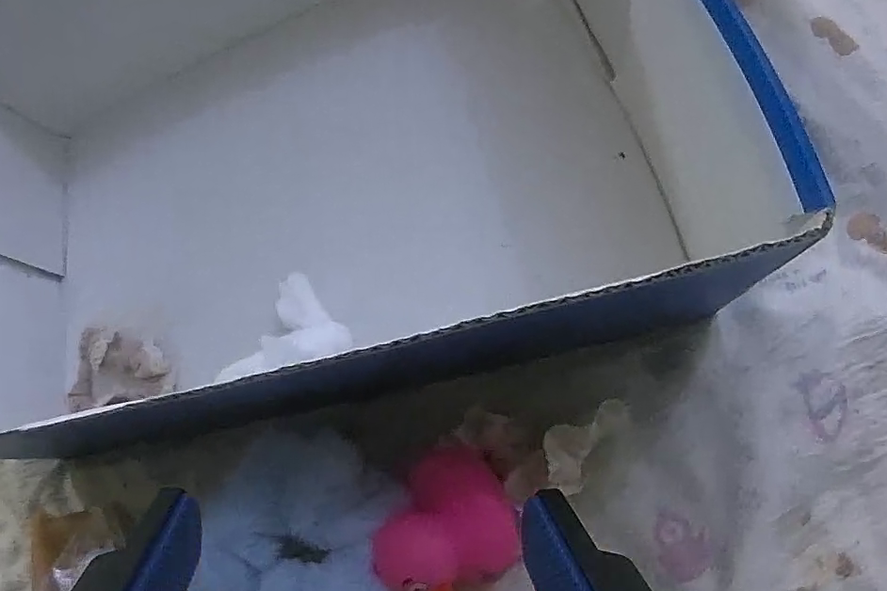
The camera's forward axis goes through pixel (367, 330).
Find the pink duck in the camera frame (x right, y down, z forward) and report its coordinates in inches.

(1.0, 2.1, 6.4)

